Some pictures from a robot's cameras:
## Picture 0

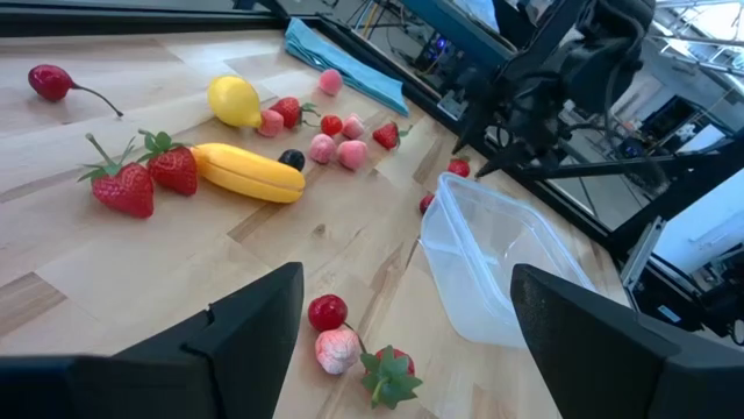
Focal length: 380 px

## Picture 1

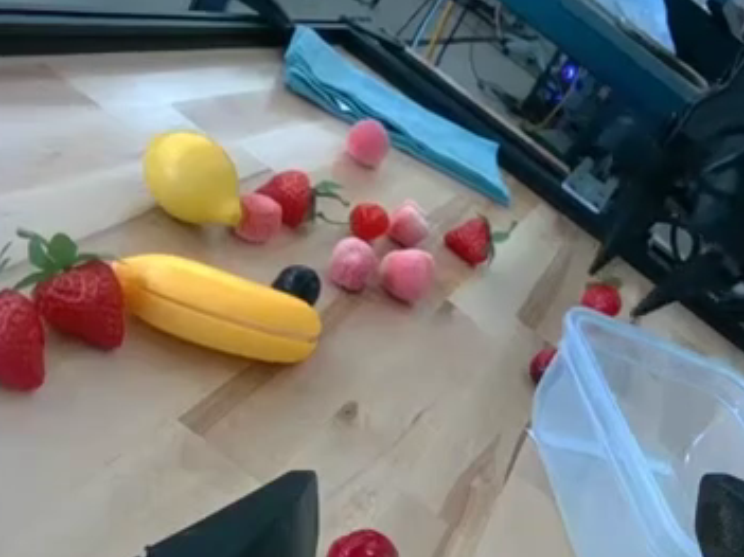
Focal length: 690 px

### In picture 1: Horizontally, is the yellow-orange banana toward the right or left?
Left.

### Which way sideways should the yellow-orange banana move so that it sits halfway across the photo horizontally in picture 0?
Right.

